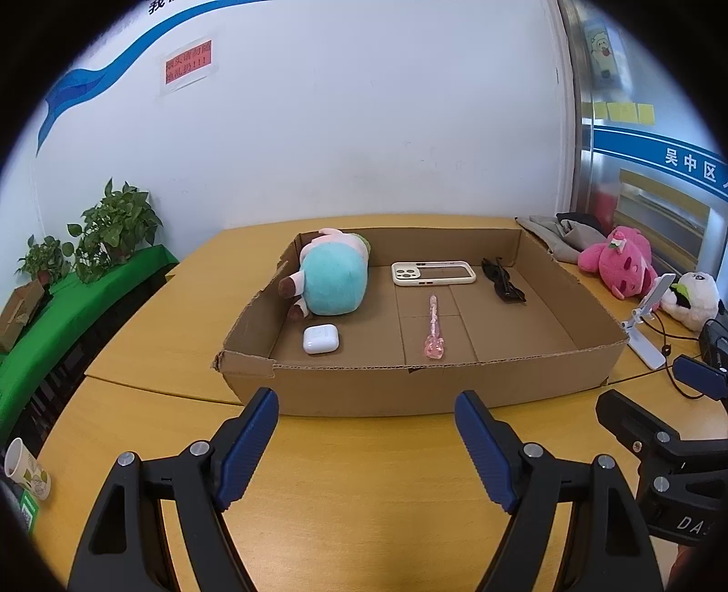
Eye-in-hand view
The pink wand pen at column 432, row 329 is at a depth of 35 centimetres.
Measured from the camera, the cream phone case at column 432, row 273 is 49 centimetres away.
The camera is separated from the white earbud case at column 319, row 339 by 32 centimetres.
In this photo, of the teal plush toy at column 334, row 283 and the shallow cardboard tray at column 455, row 385, the one closer to the camera is the shallow cardboard tray.
Ranking the surface at column 494, row 353 and the surface at column 413, row 294 by depth, the farther comes out as the surface at column 413, row 294.
In this image, the depth of the surface at column 356, row 524 is roughly 18 centimetres.
The picture puts the surface at column 150, row 211 at a depth of 84 centimetres.
Between the pink wand pen at column 432, row 329 and the shallow cardboard tray at column 455, row 385, the distance is 13 centimetres.
